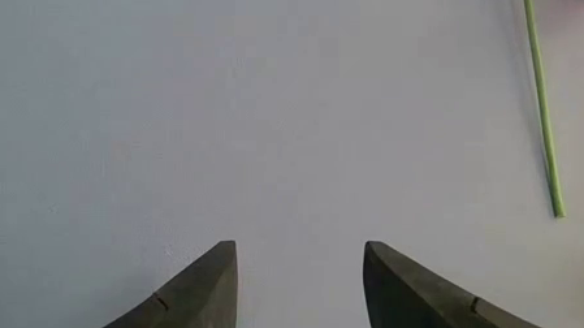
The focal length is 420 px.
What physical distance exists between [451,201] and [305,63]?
0.338 feet

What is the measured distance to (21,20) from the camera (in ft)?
0.52

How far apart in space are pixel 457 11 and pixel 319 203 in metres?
0.18

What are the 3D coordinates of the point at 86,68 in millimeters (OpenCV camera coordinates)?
(-81, -38, 162)

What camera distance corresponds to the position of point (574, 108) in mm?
301

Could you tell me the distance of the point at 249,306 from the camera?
157 mm

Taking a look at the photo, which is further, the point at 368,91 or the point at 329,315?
the point at 368,91

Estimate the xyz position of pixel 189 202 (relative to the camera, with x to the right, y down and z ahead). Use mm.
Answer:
(-40, 15, 161)

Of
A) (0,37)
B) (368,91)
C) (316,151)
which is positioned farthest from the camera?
(368,91)

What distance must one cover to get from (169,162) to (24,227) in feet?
0.18

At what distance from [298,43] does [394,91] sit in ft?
0.19

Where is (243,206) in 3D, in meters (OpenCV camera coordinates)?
(-0.020, 0.017, 0.171)

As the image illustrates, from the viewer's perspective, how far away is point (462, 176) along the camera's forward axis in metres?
0.23

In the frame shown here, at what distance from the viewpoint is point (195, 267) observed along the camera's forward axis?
8.5 cm

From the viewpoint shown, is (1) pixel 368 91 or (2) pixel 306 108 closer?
(2) pixel 306 108

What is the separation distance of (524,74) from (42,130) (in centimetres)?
28.6

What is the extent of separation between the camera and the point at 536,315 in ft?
0.72

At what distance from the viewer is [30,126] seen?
14.5 cm

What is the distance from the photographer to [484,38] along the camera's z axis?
0.28m

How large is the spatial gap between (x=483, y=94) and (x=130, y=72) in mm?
204

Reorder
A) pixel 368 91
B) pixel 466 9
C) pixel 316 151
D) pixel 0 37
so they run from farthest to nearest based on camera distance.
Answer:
pixel 466 9, pixel 368 91, pixel 316 151, pixel 0 37

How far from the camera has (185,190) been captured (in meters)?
0.16

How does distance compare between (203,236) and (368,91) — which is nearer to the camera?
(203,236)
